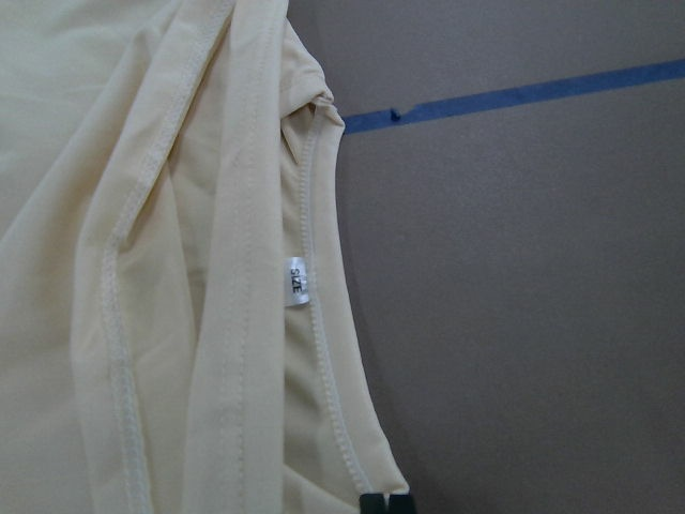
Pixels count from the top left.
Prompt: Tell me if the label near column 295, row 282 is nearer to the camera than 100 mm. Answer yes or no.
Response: no

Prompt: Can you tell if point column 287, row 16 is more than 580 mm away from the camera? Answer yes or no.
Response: no

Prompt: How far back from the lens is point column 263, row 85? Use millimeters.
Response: It's roughly 212 mm from the lens.

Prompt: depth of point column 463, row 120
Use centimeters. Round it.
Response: 23 cm.

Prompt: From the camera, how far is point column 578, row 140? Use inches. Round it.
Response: Approximately 9 in.

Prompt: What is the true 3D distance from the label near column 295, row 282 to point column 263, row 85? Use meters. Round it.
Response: Somewhere around 0.09 m.

